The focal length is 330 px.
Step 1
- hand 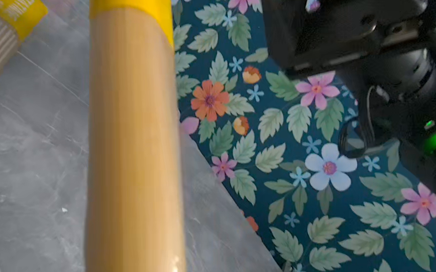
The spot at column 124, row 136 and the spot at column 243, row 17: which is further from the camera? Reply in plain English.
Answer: Seen from the camera, of the spot at column 124, row 136 and the spot at column 243, row 17 the further one is the spot at column 243, row 17.
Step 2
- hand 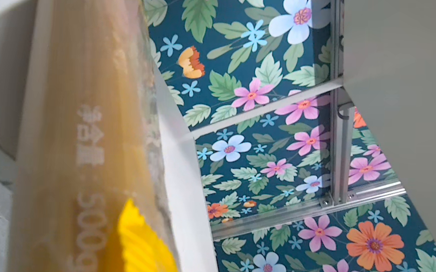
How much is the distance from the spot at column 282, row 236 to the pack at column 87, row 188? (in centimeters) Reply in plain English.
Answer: Going straight from the spot at column 282, row 236 to the pack at column 87, row 188 covers 99 centimetres.
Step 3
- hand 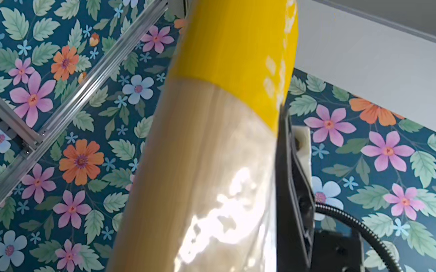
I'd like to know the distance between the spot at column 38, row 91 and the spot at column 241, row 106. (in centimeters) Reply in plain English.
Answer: The spot at column 241, row 106 lies at a distance from the spot at column 38, row 91 of about 75 centimetres.
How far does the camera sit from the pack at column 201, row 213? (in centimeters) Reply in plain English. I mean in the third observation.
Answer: The depth of the pack at column 201, row 213 is 10 centimetres.
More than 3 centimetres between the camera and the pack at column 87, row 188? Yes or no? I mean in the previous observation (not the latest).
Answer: Yes
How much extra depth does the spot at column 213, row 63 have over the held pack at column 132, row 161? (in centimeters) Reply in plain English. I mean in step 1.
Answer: The range offset of the spot at column 213, row 63 beyond the held pack at column 132, row 161 is 71 centimetres.
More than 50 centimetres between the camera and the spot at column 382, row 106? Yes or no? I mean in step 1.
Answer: No
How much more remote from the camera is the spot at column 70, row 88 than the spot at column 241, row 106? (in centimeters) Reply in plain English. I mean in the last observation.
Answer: Relative to the spot at column 241, row 106, the spot at column 70, row 88 is further back by 70 centimetres.
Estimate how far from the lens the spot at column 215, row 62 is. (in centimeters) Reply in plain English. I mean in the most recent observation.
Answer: The photo places the spot at column 215, row 62 at a depth of 12 centimetres.
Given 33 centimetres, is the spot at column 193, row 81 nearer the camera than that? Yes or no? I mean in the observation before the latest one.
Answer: No
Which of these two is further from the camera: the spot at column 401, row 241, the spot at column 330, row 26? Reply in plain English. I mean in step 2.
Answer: Of the pair the spot at column 401, row 241 and the spot at column 330, row 26, the one farther out is the spot at column 401, row 241.
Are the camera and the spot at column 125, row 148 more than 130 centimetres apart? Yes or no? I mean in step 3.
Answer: No
